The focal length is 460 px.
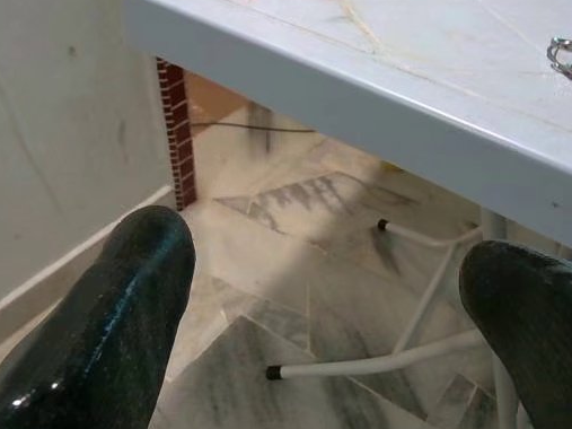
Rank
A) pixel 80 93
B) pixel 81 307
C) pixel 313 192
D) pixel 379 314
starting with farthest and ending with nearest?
pixel 313 192, pixel 379 314, pixel 80 93, pixel 81 307

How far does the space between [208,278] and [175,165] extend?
272 millimetres

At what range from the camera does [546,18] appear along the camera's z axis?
340 mm

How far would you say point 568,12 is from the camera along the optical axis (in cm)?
35.4

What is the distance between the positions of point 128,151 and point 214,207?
11.20 inches

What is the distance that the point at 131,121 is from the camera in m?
0.940

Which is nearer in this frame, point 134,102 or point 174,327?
point 174,327

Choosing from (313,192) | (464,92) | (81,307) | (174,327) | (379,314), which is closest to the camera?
(81,307)

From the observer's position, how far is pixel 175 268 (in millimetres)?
90

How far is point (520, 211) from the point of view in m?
0.236

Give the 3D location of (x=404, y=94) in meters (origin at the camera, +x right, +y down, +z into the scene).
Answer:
(0.064, -0.065, 0.247)

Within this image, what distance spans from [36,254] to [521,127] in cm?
90.0

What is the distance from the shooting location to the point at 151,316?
7.8 centimetres

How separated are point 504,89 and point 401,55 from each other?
0.211 feet

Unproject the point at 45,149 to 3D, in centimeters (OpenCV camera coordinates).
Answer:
(-42.2, -11.4, 82.2)

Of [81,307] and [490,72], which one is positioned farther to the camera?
[490,72]

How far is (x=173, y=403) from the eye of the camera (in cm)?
84.8

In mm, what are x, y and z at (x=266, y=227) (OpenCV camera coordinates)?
(-48, 33, 1143)

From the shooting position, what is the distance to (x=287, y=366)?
0.875 metres

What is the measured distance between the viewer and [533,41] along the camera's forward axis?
309mm

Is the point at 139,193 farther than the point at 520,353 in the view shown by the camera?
Yes

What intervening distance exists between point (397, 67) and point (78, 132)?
74.3 cm

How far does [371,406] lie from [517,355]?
85.5 cm
